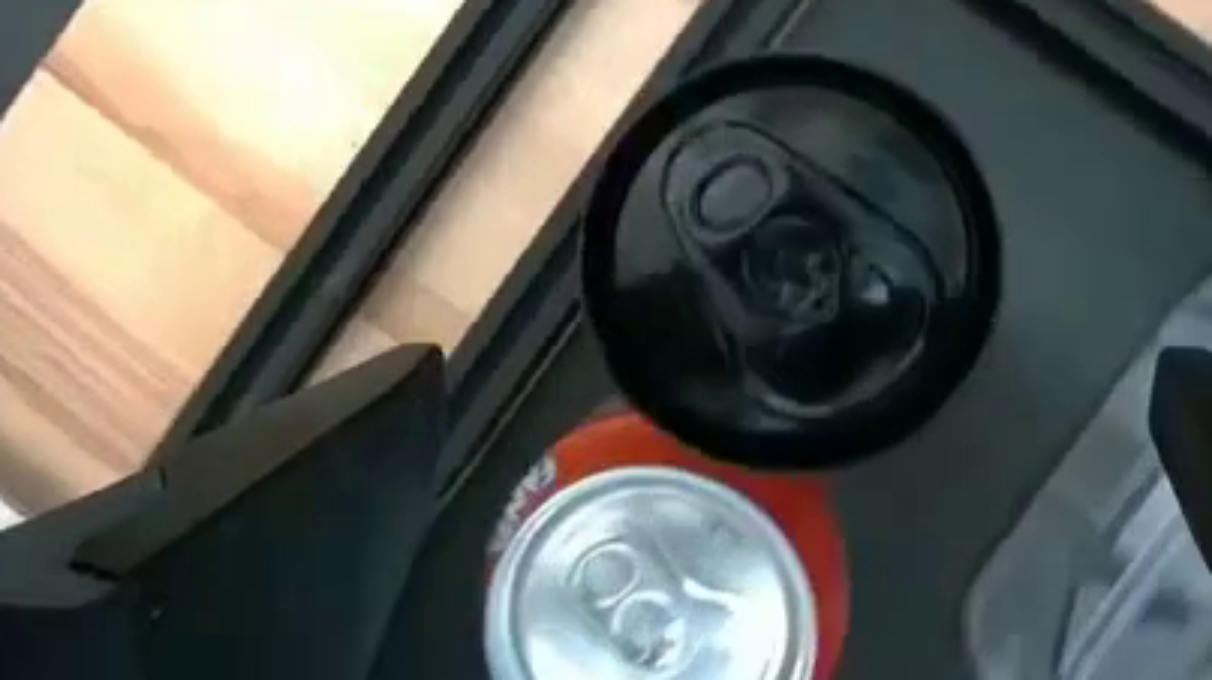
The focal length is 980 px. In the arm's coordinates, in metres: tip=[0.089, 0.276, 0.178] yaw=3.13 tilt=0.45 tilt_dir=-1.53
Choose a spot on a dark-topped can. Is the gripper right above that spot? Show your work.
Dark-topped can: at (792, 269)
Going straight down, the gripper lands at: (791, 382)
Offset right in the picture: about 0.001 m
Offset up in the picture: about 0.015 m
Picture right, in the arm's axes = (cos(yaw), sin(yaw)) = (cos(3.13), sin(3.13)) = (-1.000, 0.012)
Picture up, in the arm's axes = (-sin(yaw), cos(yaw)) = (-0.012, -1.000)
Move = offset right * picture right + offset up * picture up = 0.001 * (-1.000, 0.012) + 0.015 * (-0.012, -1.000) = (-0.001, -0.015) m
New position = tip + move = (0.089, 0.276) + (-0.001, -0.015) = (0.088, 0.261) m
Length of the move = sqrt((-0.001)^2 + (-0.015)^2) = 0.015 m
Lined up (within 0.02 m)? 0.015 < 0.02, so yes
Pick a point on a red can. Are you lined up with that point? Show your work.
Red can: at (639, 594)
Going straight down, the gripper lands at: (791, 382)
Offset right in the picture: about -0.024 m
Offset up in the picture: about -0.037 m
Picture right, in the arm's axes = (cos(yaw), sin(yaw)) = (cos(3.13), sin(3.13)) = (-1.000, 0.012)
Picture up, in the arm's axes = (-sin(yaw), cos(yaw)) = (-0.012, -1.000)
Move = offset right * picture right + offset up * picture up = -0.024 * (-1.000, 0.012) + (-0.037) * (-0.012, -1.000) = (0.024, 0.037) m
New position = tip + move = (0.089, 0.276) + (0.024, 0.037) = (0.113, 0.313) m
Length of the move = sqrt(0.024^2 + 0.037^2) = 0.044 m
Lined up (within 0.02 m)? 0.044 >= 0.02, so no
